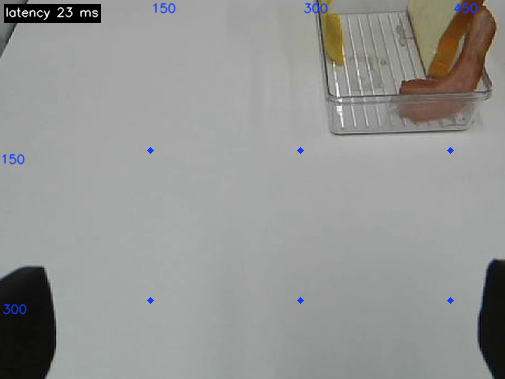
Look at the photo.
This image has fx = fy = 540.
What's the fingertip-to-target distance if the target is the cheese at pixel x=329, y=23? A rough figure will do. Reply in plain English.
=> It's 42 centimetres.
